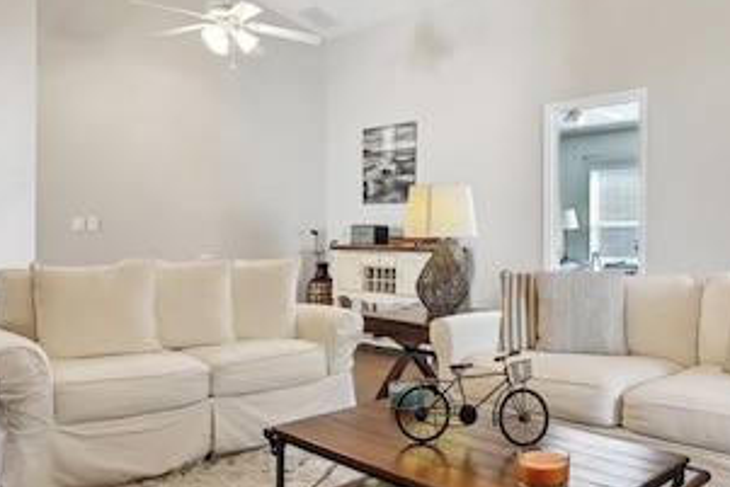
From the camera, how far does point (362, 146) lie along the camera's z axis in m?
6.58

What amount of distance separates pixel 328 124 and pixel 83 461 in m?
4.69

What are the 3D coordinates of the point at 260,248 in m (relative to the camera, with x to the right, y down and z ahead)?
(-0.94, 0.04, 6.71)

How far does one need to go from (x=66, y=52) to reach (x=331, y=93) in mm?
2354

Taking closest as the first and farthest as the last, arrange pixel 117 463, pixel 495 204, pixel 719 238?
pixel 117 463 < pixel 719 238 < pixel 495 204

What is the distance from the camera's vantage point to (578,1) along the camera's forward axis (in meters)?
4.54

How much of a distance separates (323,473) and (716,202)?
9.25ft

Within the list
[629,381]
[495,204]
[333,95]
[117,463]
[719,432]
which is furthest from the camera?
[333,95]

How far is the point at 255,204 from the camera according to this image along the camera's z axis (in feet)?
21.9

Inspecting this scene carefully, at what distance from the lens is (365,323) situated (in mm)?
3873

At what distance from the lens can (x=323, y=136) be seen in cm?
702

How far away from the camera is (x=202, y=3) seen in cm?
645

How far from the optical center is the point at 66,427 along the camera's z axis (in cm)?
287

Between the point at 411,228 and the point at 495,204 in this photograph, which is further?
the point at 495,204

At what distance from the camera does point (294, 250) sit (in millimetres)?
6923

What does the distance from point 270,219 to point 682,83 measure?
164 inches

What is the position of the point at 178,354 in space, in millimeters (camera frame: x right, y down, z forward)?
(-832, 521, 3320)

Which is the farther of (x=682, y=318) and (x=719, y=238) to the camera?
(x=719, y=238)

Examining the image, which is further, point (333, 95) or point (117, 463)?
point (333, 95)

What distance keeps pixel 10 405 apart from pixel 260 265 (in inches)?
54.6

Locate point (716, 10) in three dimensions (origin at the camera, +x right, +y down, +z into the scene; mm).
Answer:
(2218, -1474, 3743)

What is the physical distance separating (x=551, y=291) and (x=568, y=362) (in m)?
0.42

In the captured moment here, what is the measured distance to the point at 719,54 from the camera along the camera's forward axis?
3.75 meters
